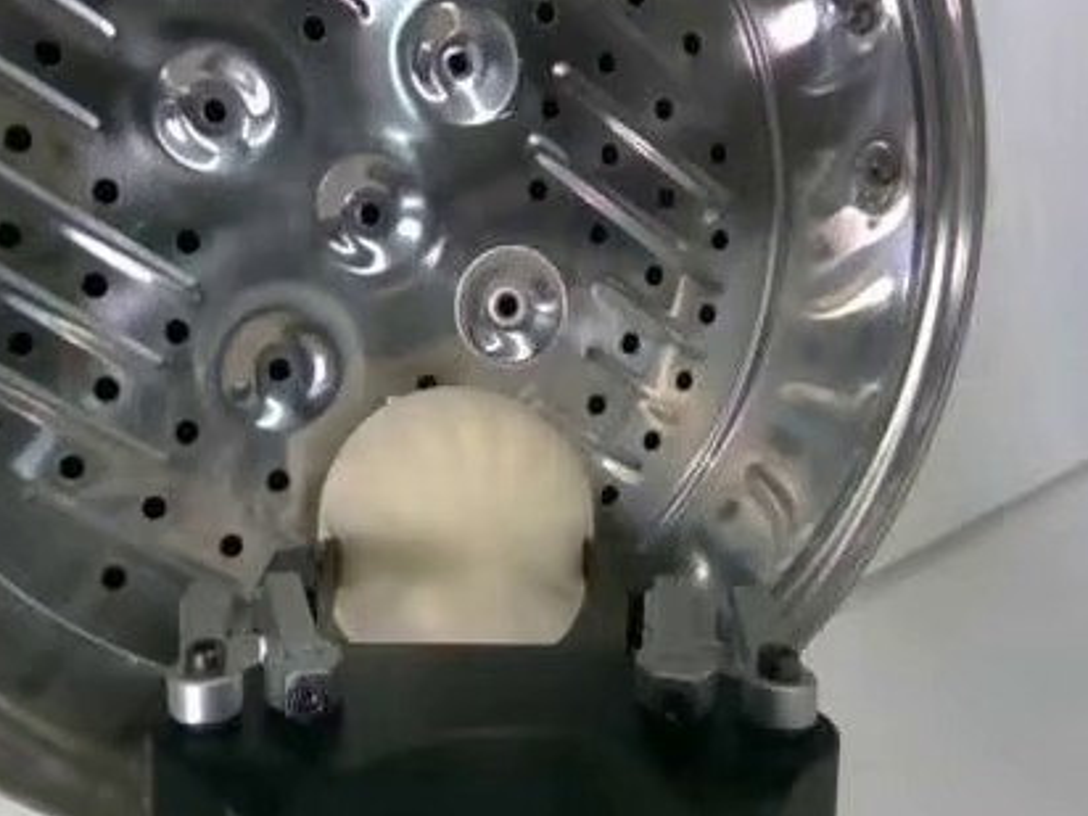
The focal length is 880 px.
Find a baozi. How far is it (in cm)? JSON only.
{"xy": [458, 516], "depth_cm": 23.0}
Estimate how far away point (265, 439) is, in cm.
24.8
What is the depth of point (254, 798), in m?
0.130
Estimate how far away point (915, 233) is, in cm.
24.2
